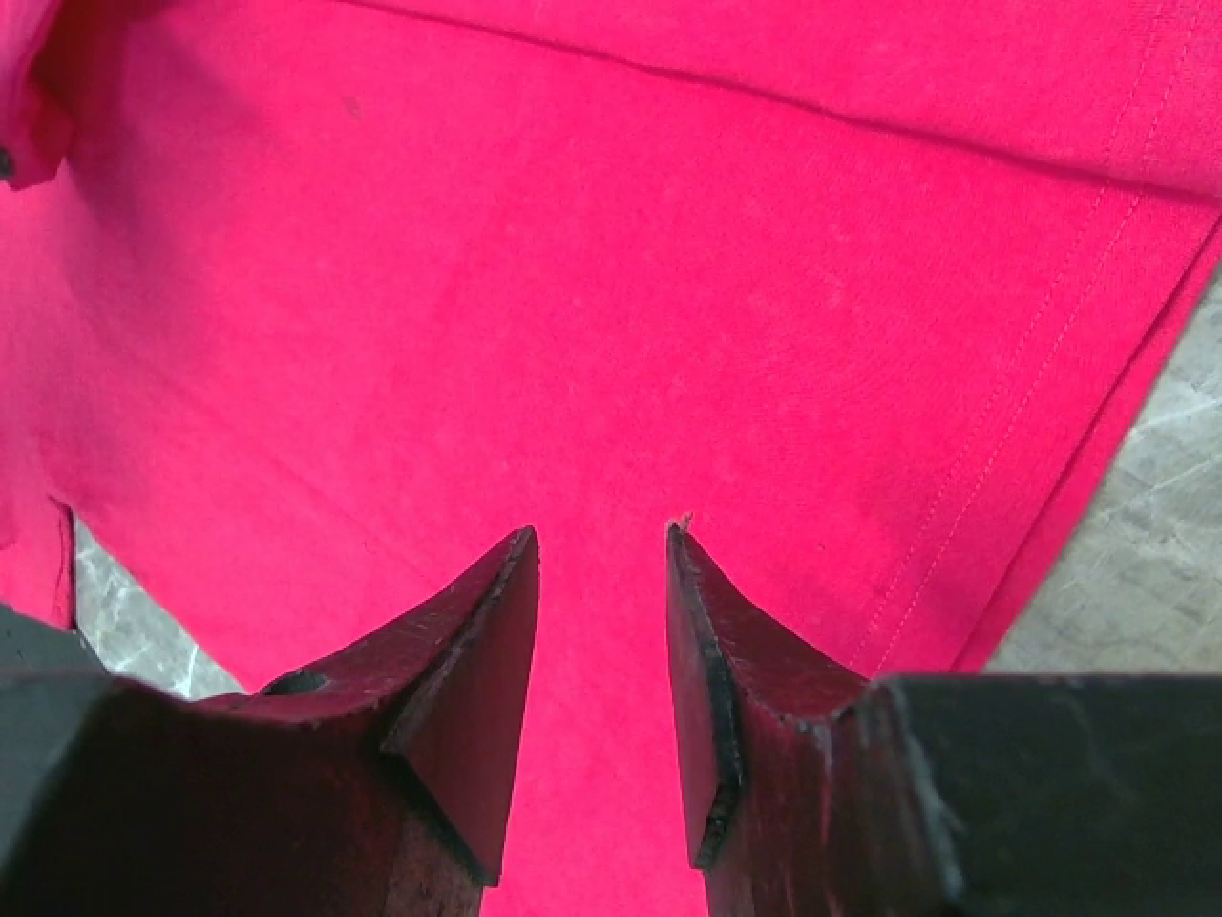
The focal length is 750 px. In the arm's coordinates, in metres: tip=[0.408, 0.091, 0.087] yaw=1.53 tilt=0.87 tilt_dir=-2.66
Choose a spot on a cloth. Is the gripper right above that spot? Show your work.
Cloth: pixel (384, 285)
Spot straight below the gripper: (740, 486)
Gap right in the picture: about -0.137 m
Gap up in the picture: about 0.059 m
Picture right, in the arm's axes = (cos(yaw), sin(yaw)) = (cos(1.53), sin(1.53)) = (0.041, 0.999)
Picture up, in the arm's axes = (-sin(yaw), cos(yaw)) = (-0.999, 0.041)
Move = gap right * picture right + gap up * picture up = -0.137 * (0.041, 0.999) + 0.059 * (-0.999, 0.041) = (-0.065, -0.134) m
Goal = tip + move = (0.408, 0.091) + (-0.065, -0.134) = (0.343, -0.043) m
Length of the move = sqrt((-0.065)^2 + (-0.134)^2) = 0.149 m
Lined up (within 0.02 m)? 0.149 >= 0.02, so no
